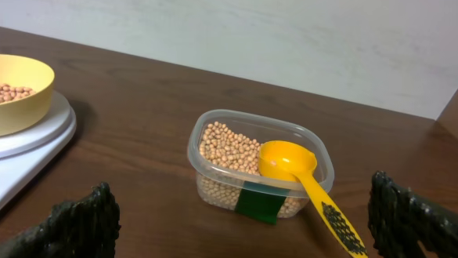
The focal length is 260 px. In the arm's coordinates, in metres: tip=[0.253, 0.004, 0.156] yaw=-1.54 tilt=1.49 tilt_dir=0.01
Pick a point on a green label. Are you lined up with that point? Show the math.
Green label: pixel (258, 205)
Going straight down, the gripper lands: below the image
Error right in the image ≈ 0.052 m
Error up in the image ≈ 0.123 m
Image right, in the arm's axes = (cos(yaw), sin(yaw)) = (cos(-1.54), sin(-1.54)) = (0.031, -1.000)
Image up, in the arm's axes = (-sin(yaw), cos(yaw)) = (1.000, 0.031)
Move = error right * image right + error up * image up = 0.052 * (0.031, -1.000) + 0.123 * (1.000, 0.031) = (0.125, -0.048) m
Target = tip + move = (0.253, 0.004) + (0.125, -0.048) = (0.378, -0.044) m
Length of the move = sqrt(0.125^2 + (-0.048)^2) = 0.134 m
Lined up (within 0.02 m)? 0.134 >= 0.02, so no
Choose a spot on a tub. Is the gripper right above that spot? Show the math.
Tub: pixel (223, 182)
Going straight down, the gripper lands: below the image
Error right in the image ≈ 0.009 m
Error up in the image ≈ 0.114 m
Image right, in the arm's axes = (cos(yaw), sin(yaw)) = (cos(-1.54), sin(-1.54)) = (0.031, -1.000)
Image up, in the arm's axes = (-sin(yaw), cos(yaw)) = (1.000, 0.031)
Move = error right * image right + error up * image up = 0.009 * (0.031, -1.000) + 0.114 * (1.000, 0.031) = (0.114, -0.005) m
Target = tip + move = (0.253, 0.004) + (0.114, -0.005) = (0.367, -0.001) m
Length of the move = sqrt(0.114^2 + (-0.005)^2) = 0.114 m
Lined up (within 0.02 m)? 0.114 >= 0.02, so no
